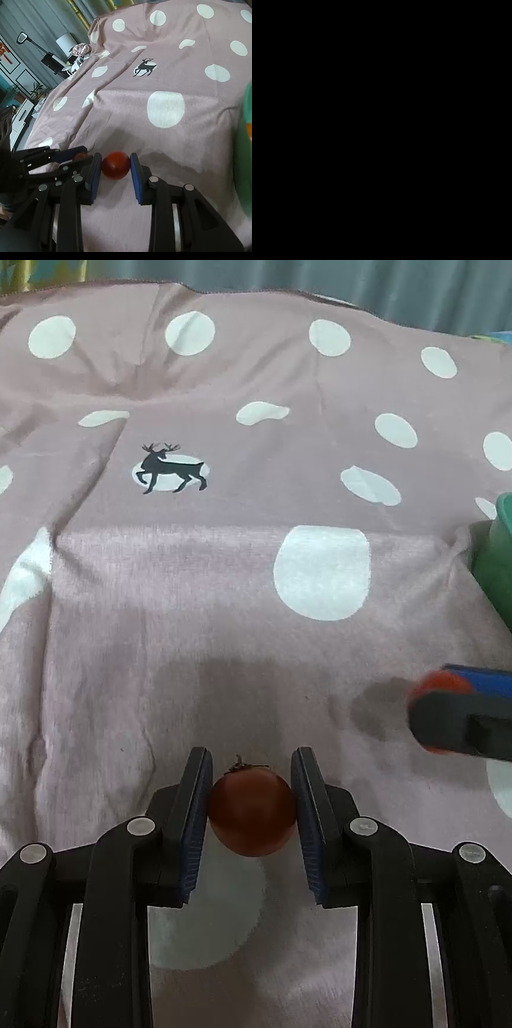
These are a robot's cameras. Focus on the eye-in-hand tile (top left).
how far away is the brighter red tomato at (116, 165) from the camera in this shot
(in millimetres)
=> approx. 108 millimetres
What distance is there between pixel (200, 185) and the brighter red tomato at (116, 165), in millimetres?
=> approx. 103 millimetres
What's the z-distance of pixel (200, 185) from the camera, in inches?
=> approx. 4.2 inches
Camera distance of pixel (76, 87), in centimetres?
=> approx. 40.8 centimetres
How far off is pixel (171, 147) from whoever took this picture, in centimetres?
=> approx. 16.4 centimetres
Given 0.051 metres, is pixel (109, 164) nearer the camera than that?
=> no
